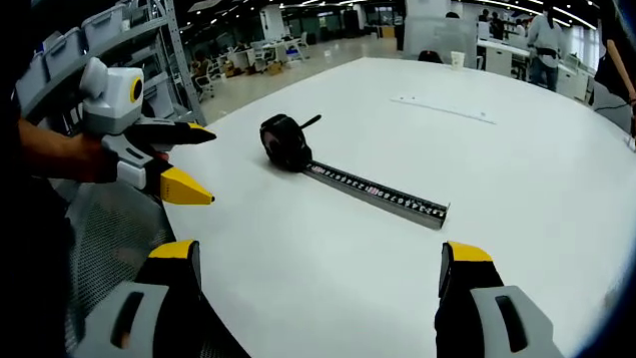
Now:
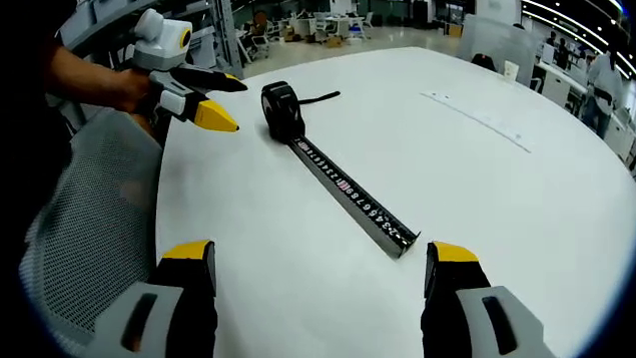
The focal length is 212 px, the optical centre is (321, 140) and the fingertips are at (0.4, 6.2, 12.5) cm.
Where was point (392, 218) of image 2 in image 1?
[423, 201]
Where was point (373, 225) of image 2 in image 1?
[412, 212]
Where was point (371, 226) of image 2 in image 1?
[410, 214]
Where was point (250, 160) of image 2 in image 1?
[271, 198]
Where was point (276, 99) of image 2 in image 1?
[282, 132]
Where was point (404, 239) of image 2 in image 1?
[440, 212]
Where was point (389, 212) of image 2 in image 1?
[418, 198]
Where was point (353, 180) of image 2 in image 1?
[377, 183]
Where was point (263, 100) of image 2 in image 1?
[265, 136]
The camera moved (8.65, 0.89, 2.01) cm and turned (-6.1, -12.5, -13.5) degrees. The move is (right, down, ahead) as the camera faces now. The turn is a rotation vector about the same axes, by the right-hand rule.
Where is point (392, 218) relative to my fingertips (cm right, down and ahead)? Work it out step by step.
Match in image 1: (423, 201)
Lens distortion: too large to triangulate
Depth ≈ 19.2 cm
Right of the camera ≈ 7.0 cm
Down from the camera ≈ 7.7 cm
From the fingertips = (right, down, depth) - fingertips = (7.0, 7.7, 19.2) - (0.4, 6.2, 12.5) = (6.6, 1.5, 6.7) cm
Between the fingers? no
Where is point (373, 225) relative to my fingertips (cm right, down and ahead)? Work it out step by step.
Match in image 1: (412, 212)
Lens distortion: too large to triangulate
Depth ≈ 19.1 cm
Right of the camera ≈ 5.0 cm
Down from the camera ≈ 8.3 cm
From the fingertips = (right, down, depth) - fingertips = (5.0, 8.3, 19.1) - (0.4, 6.2, 12.5) = (4.6, 2.1, 6.6) cm
Between the fingers? no
